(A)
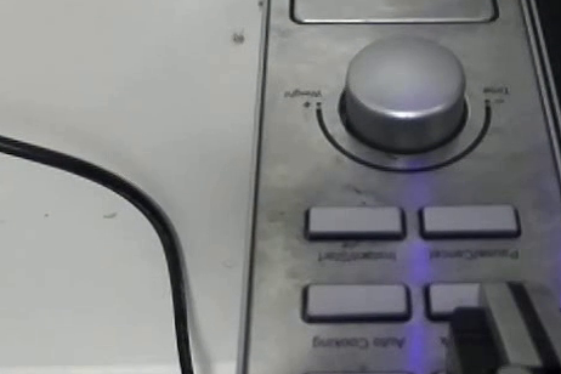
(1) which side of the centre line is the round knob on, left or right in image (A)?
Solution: right
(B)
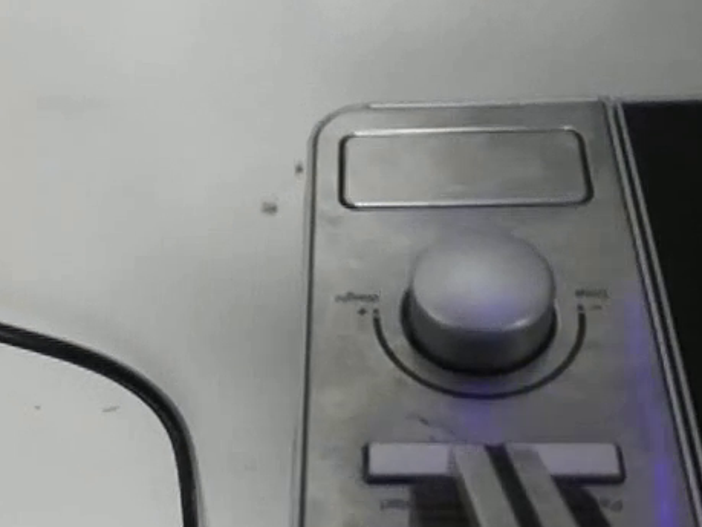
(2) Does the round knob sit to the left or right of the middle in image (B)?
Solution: right
